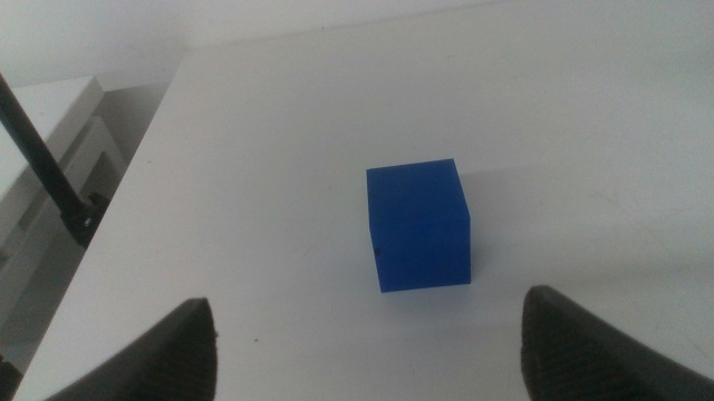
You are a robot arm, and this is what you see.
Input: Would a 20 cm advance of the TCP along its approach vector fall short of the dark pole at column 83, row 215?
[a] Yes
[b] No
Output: [a] Yes
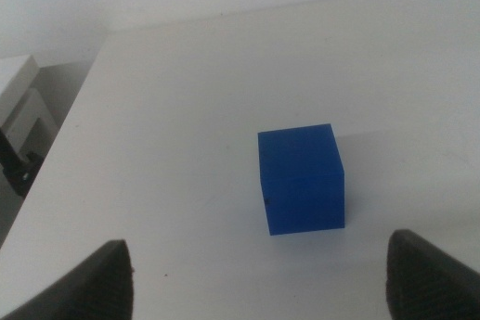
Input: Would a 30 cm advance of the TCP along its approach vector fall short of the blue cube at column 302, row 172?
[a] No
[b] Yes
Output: [a] No
